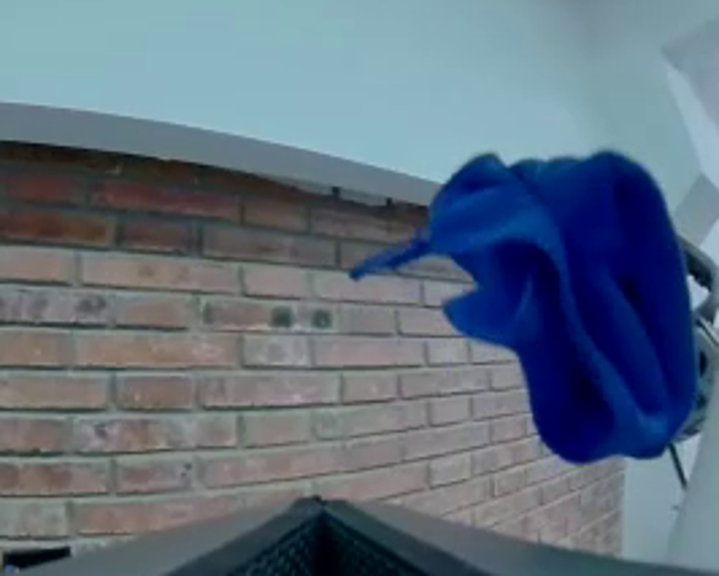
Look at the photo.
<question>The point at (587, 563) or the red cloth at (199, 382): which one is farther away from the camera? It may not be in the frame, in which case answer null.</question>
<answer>null</answer>
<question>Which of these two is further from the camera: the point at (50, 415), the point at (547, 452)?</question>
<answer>The point at (547, 452)</answer>
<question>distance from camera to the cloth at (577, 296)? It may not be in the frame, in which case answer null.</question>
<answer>13.2 cm</answer>
